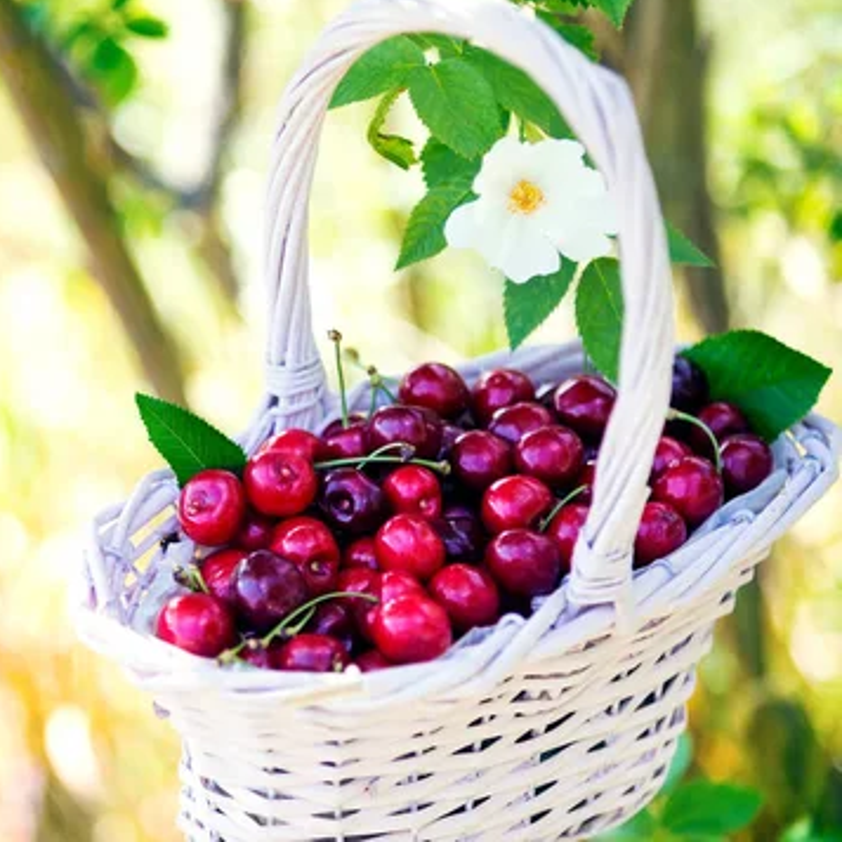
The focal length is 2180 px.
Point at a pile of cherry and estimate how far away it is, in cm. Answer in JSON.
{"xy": [430, 515], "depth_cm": 71.1}
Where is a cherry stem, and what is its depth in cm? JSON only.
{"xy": [293, 621], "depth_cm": 68.3}
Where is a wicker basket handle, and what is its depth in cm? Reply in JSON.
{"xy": [626, 189], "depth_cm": 61.4}
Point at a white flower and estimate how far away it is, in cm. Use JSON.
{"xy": [534, 211], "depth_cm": 69.0}
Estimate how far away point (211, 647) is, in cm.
66.5
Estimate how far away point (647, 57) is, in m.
0.973
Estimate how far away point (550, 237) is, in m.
0.697
